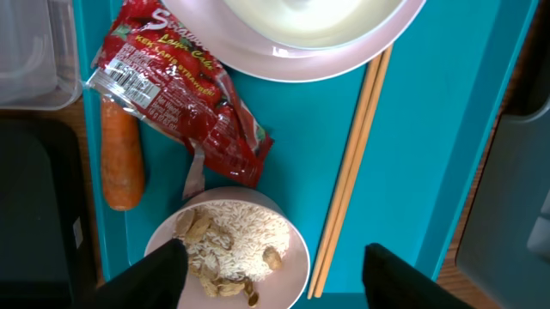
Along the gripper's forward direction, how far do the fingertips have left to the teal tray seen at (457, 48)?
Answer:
Counting only the direction the gripper points, the teal tray is ahead of the jaw tips by 151 mm.
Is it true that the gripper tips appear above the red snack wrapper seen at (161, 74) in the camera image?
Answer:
No.
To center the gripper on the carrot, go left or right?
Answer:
The carrot lies to the gripper's left.
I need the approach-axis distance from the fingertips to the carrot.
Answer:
Ignoring sideways offset, the carrot is ahead of the fingertips along the gripper's axis by 96 mm.
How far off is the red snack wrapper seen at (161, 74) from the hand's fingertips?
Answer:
The distance from the fingertips to the red snack wrapper is 144 mm.
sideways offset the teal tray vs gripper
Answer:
In the left-right direction, the teal tray is displaced from the claw by 137 mm right.
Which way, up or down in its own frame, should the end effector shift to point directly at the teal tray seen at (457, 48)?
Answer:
To aim directly at the teal tray seen at (457, 48), the end effector must shift, in its own frame, up.
